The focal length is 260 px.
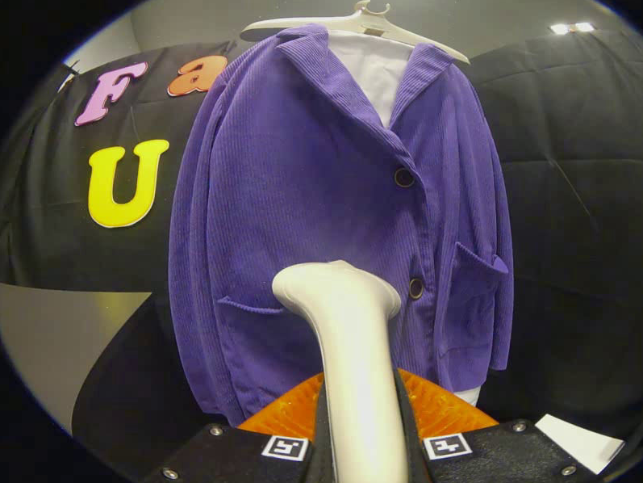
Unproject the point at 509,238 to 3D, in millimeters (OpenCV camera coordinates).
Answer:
(249, -9, 290)

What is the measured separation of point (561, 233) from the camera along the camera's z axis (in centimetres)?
45.0

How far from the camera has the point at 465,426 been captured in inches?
2.46

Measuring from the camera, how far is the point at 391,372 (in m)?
0.113

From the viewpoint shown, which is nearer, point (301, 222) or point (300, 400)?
point (300, 400)

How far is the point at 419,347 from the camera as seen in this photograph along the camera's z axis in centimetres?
24.2

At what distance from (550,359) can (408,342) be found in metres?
0.613

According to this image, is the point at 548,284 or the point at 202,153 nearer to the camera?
the point at 202,153

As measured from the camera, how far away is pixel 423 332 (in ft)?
0.803

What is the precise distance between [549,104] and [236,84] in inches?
30.68

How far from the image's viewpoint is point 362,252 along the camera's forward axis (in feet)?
0.829

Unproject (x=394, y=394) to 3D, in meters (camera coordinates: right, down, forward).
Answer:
(0.030, 0.080, 0.098)

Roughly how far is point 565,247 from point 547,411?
1.904 ft

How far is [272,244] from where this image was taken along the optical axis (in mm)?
230

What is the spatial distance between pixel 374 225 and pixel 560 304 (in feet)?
2.006

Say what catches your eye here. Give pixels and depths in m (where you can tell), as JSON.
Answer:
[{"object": "white garment steamer", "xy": [357, 362], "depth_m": 0.114}, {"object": "purple jacket", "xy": [309, 200], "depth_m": 0.238}, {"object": "white hanger", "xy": [365, 21]}]

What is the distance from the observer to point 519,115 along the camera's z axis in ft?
1.764

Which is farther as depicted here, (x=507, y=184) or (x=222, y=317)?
(x=507, y=184)
